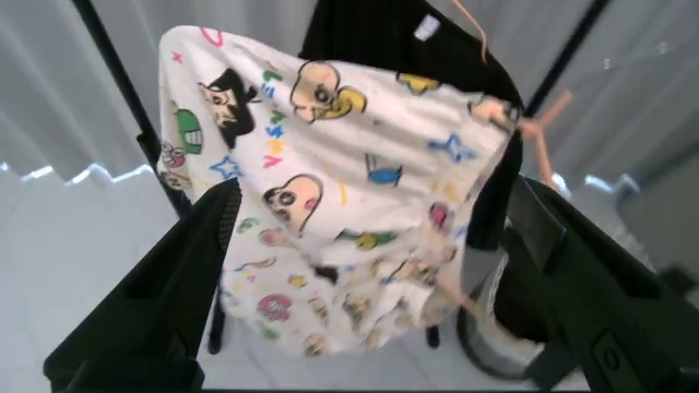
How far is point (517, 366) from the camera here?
0.935m

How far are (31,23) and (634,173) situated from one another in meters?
2.519

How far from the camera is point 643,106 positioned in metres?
1.448

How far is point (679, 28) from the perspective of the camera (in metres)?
1.164

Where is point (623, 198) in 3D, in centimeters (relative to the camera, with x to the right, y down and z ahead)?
(127.5, -0.1, 162.2)

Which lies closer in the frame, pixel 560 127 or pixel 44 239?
pixel 44 239

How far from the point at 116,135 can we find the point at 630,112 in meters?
2.148

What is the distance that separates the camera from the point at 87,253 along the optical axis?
1.241 m

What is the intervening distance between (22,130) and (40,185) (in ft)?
0.698

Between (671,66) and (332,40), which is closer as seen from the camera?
(332,40)

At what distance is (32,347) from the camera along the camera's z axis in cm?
106.2

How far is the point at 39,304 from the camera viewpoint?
1.132 m

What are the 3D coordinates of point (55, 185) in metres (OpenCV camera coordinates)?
(-1.142, -0.053, 1.378)

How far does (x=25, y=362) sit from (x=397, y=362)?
1.115m

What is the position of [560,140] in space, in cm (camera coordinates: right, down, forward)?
(97.2, -26.4, 160.1)

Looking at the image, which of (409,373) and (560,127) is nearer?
(409,373)

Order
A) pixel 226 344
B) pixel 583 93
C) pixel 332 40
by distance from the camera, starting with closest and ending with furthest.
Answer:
pixel 332 40 → pixel 226 344 → pixel 583 93

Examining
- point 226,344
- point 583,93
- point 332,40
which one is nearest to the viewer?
point 332,40

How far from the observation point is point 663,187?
1434mm

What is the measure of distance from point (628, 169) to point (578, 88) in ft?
2.448

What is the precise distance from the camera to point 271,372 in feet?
3.594

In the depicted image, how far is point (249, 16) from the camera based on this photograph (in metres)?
1.102

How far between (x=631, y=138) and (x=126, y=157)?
2238 mm
